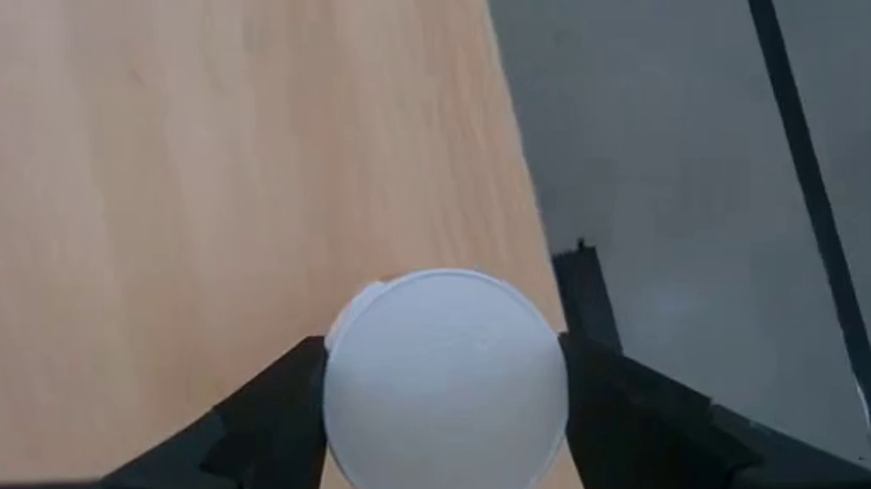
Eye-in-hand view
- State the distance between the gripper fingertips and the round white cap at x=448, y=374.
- approximately 1.2 cm
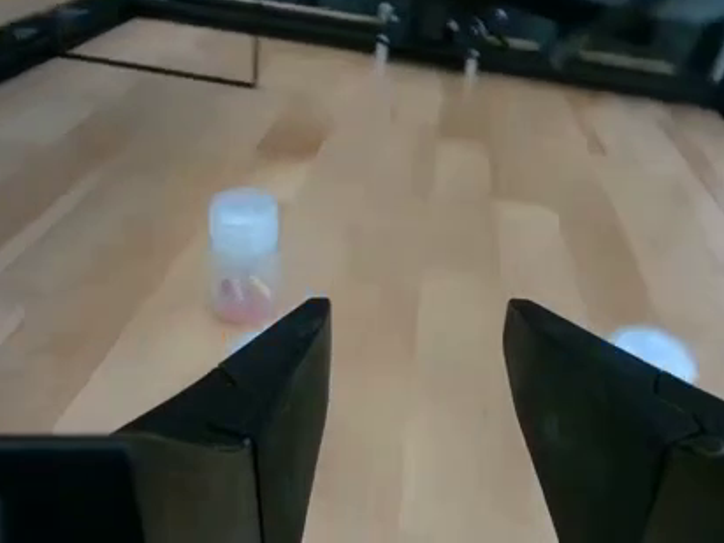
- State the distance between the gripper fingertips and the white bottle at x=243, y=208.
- approximately 17.3 cm
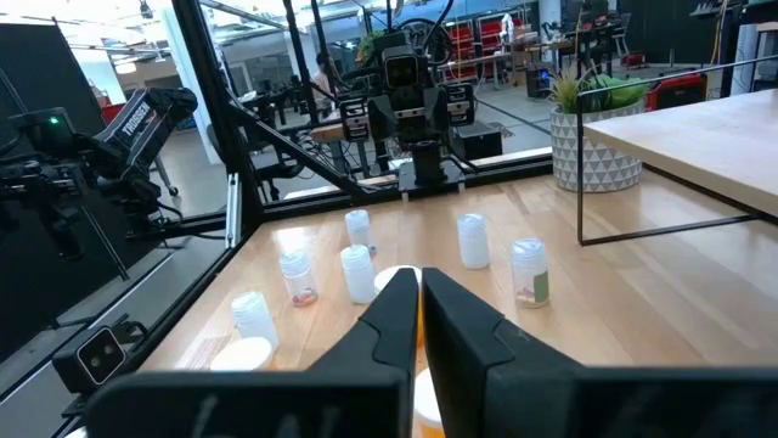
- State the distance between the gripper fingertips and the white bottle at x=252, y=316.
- approximately 31.7 cm
